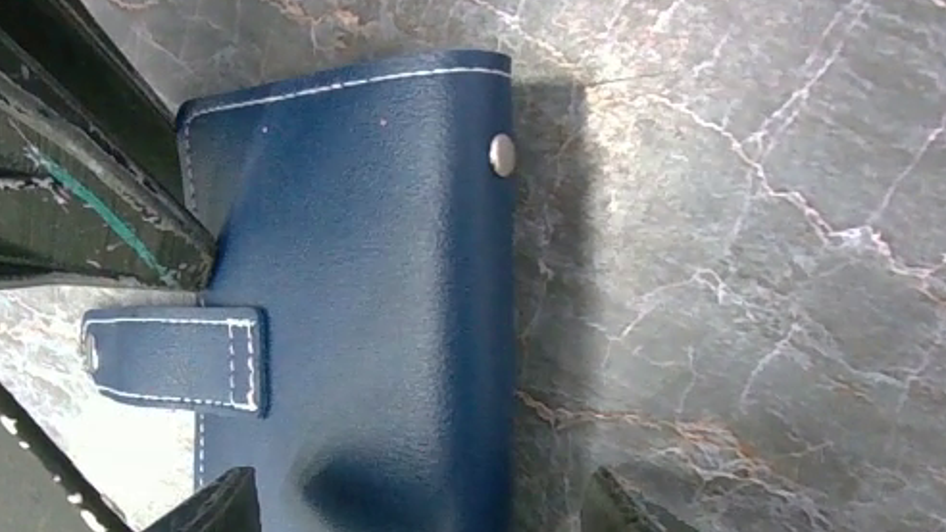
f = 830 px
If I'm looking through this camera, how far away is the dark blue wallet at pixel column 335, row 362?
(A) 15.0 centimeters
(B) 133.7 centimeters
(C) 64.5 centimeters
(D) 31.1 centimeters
(A) 15.0 centimeters
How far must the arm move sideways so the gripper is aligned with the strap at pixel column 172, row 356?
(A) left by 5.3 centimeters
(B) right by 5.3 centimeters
(A) left by 5.3 centimeters
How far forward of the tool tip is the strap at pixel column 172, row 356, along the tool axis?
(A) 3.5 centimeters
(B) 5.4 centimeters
(A) 3.5 centimeters
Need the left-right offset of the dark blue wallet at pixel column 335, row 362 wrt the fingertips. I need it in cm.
left by 1.5 centimeters
